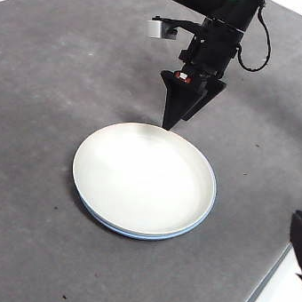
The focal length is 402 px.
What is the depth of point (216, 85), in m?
0.572
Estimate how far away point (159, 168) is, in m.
0.611
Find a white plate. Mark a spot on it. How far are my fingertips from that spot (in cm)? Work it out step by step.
Where the fingertips would meet: at (146, 224), depth ≈ 12.3 cm
White plate: at (141, 178), depth ≈ 59.3 cm
Forward = object depth − fingertip depth = 59.3 − 12.3 = 47.0 cm
Right of the fingertips ≈ -0.4 cm
Down from the fingertips ≈ 4.6 cm
Total distance = √(forward² + right² + down²) = √(47.0² + (-0.4)² + 4.6²) = 47.2 cm
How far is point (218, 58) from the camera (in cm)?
53.5
